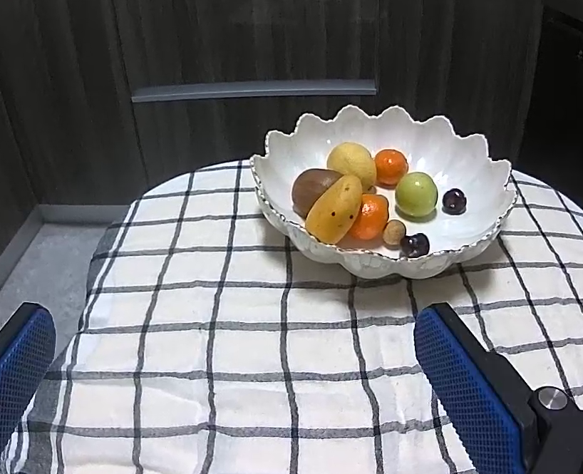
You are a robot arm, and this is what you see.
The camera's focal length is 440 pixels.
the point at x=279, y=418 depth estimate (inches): 12
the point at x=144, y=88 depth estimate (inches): 38
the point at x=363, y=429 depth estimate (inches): 12
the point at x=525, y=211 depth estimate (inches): 19
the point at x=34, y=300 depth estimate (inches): 40
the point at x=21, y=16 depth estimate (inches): 32
